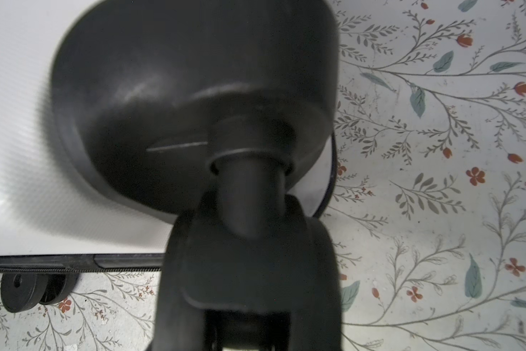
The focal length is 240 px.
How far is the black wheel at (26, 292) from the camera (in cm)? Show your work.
Real size ~ 4.4 cm
Opposite edges: (0, 292), (44, 292)
Size in the image = 44 - 0 = 44 px
Distance from the camera = focal length * real size / size in the image = 240 * 4.4 / 44 = 24.0 cm
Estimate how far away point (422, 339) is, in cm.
21.1
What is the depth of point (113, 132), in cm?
6.3
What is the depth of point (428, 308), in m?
0.22
